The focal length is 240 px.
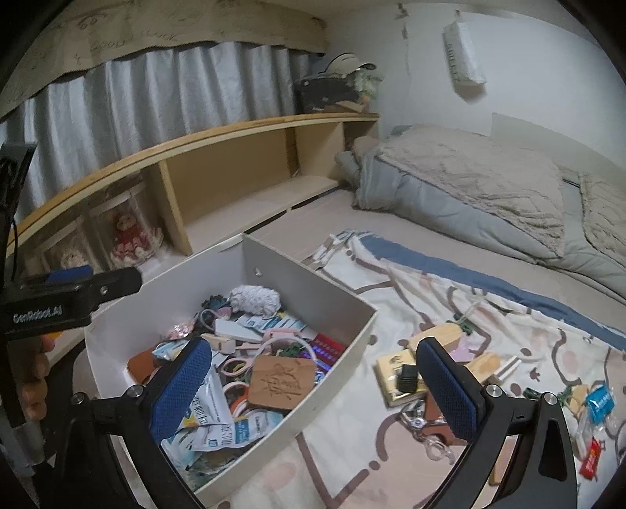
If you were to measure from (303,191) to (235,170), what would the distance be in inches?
10.79

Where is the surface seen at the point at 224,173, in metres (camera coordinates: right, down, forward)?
(-0.332, -0.350, 0.792)

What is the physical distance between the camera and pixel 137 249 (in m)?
0.473

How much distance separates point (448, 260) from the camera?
53.9cm

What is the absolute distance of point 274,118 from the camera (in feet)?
1.934

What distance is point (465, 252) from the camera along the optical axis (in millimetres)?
563

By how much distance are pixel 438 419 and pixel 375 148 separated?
0.775 m

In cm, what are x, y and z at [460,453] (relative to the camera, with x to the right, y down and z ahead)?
(17.8, 22.6, 19.0)

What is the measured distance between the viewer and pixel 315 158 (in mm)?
983

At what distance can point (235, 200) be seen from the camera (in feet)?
2.813

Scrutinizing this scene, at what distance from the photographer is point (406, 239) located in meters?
0.625

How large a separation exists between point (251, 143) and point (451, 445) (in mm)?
1032

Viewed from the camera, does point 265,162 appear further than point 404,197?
Yes

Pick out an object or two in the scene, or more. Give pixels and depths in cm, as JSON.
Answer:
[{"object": "white box", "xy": [344, 333], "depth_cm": 32.8}, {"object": "patterned cloth", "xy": [488, 313], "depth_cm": 35.0}]

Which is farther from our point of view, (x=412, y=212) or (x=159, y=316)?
(x=412, y=212)

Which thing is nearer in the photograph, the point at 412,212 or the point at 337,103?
the point at 412,212

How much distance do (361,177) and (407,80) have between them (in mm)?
659

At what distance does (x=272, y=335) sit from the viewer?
0.322 m
